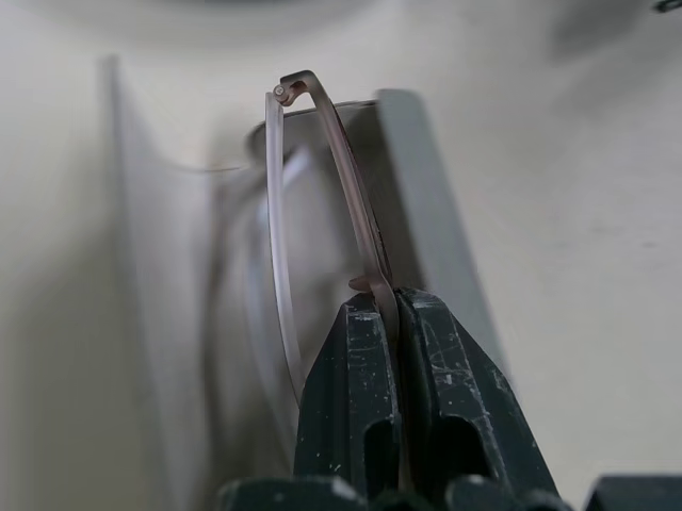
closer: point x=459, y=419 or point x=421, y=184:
point x=459, y=419
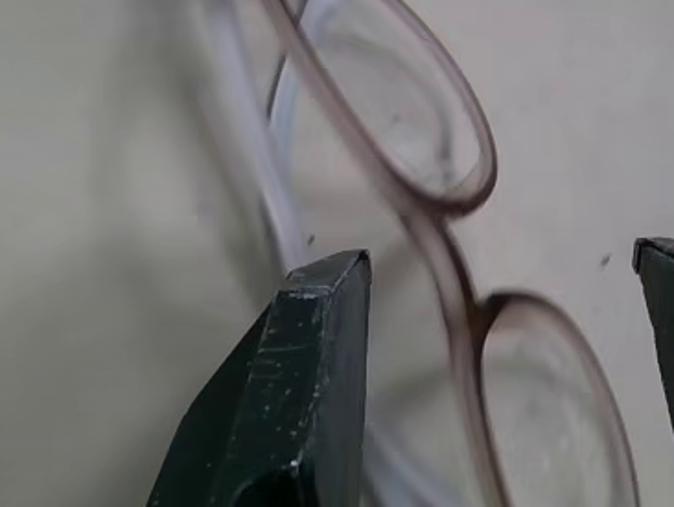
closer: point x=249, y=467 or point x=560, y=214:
point x=249, y=467
